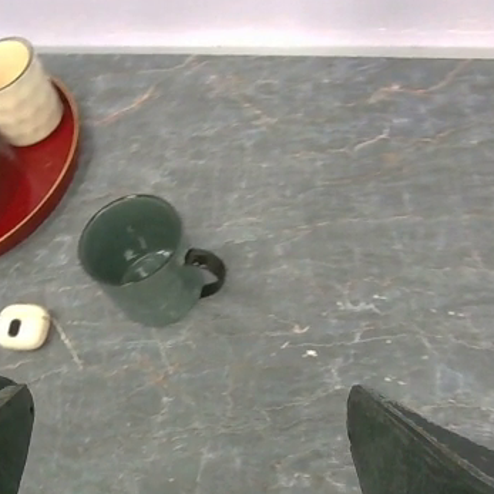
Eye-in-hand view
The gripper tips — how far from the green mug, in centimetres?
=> 37.9
